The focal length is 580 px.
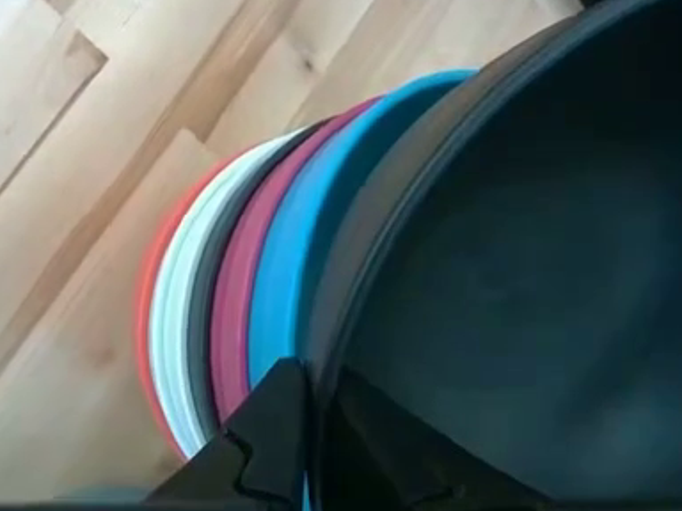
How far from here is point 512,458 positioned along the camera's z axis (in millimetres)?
149

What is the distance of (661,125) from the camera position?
0.448 ft

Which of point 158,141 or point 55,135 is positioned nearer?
point 55,135

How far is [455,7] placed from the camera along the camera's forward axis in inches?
14.77

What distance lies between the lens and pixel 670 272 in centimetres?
15.5

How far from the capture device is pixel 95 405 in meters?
0.246

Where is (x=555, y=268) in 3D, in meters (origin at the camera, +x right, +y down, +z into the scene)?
(0.050, 0.003, 0.146)

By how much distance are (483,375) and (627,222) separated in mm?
50

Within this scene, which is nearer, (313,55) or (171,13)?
(171,13)

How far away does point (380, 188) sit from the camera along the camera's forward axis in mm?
99

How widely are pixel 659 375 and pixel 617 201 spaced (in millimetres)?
49

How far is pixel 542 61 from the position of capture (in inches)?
3.64

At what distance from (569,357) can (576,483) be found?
0.109 feet

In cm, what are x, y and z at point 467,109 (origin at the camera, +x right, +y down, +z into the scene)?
(1.9, -2.2, 9.3)

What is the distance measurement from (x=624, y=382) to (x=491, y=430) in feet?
0.126

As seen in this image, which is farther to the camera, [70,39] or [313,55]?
[313,55]

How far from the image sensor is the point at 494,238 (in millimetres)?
137
